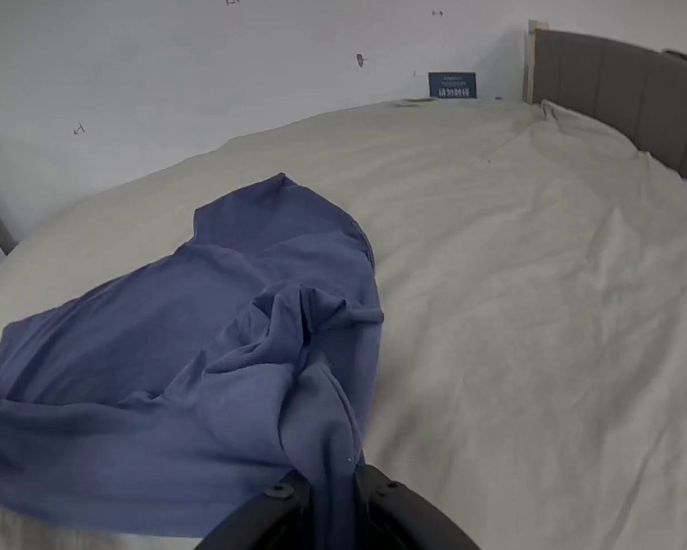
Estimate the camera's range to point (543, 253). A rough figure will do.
Its depth is about 0.32 m.
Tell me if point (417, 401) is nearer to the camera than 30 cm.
yes
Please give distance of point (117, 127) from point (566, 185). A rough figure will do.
About 1.27 m.
